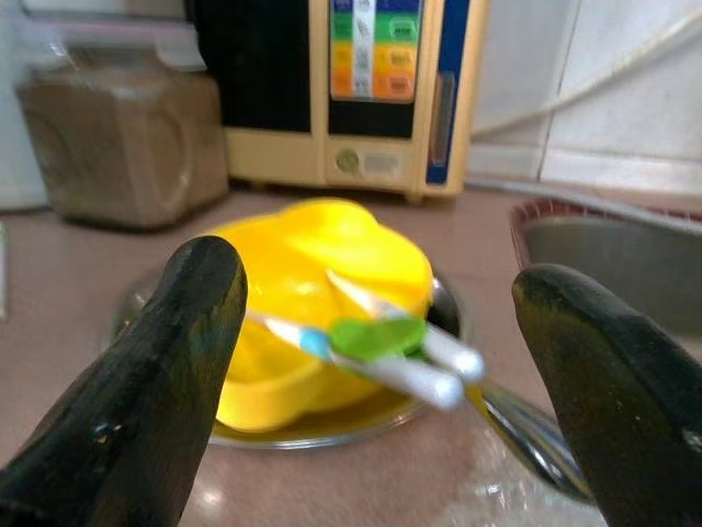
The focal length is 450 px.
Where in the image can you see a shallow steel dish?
(329, 423)

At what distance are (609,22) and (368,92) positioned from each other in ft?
0.93

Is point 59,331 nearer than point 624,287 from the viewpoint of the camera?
Yes

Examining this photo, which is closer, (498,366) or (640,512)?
(640,512)

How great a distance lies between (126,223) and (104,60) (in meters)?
0.11

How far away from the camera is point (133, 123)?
299mm

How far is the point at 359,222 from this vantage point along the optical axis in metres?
0.24

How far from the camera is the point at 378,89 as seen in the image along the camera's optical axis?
0.35m

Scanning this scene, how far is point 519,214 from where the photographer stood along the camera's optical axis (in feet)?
1.38

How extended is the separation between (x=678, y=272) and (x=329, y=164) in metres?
0.37

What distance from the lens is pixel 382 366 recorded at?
0.12m

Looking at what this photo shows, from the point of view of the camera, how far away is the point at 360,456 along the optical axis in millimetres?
171

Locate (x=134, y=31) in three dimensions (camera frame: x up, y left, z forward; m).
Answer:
(0.156, 0.146, 0.297)

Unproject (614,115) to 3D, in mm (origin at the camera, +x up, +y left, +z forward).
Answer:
(160, -288, 477)

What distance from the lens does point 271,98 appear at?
37.2 cm

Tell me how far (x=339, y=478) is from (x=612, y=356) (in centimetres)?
12.3

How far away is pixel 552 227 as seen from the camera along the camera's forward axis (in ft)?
1.42
